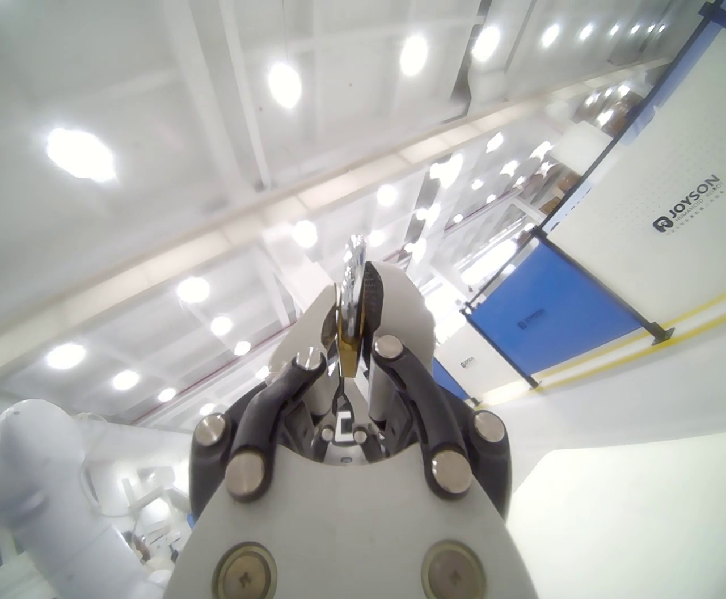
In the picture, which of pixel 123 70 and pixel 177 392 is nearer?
pixel 123 70

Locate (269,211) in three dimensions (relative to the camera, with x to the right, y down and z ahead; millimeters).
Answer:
(-1111, -913, 3384)

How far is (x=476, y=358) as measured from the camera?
340.9cm

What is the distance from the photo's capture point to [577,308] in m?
2.13

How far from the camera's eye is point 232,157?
3.03 metres

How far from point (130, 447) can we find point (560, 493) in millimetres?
6077

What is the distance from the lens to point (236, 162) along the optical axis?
10.138ft

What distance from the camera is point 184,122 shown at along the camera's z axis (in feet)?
8.36

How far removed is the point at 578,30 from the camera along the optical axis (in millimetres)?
4337

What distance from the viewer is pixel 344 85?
321.0 cm

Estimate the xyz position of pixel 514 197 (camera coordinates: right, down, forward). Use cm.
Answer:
(378.7, -213.2, 653.5)

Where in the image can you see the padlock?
(346,340)

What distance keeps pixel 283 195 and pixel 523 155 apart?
17.302 feet

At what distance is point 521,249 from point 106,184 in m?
3.89

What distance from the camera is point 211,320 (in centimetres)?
433.1

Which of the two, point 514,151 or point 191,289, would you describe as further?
point 514,151

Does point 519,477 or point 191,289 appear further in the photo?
point 191,289

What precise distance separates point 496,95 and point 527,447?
526.8cm
